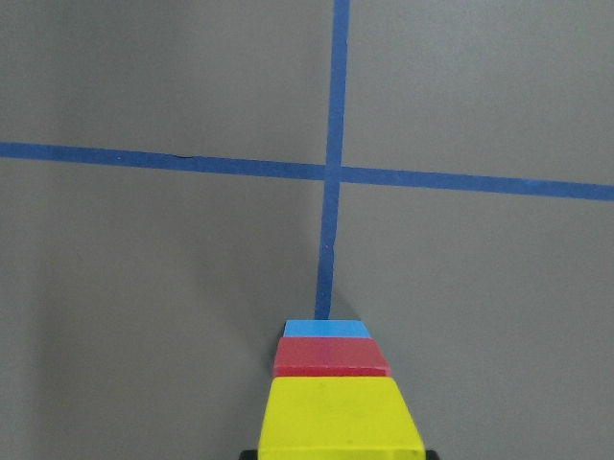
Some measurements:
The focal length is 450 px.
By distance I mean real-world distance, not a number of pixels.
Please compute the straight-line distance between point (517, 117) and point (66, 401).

34.5 centimetres.

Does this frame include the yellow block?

Yes.

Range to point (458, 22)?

28.3 centimetres.

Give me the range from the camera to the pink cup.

I can't answer that: there isn't a pink cup in the photo.

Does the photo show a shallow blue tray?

No.

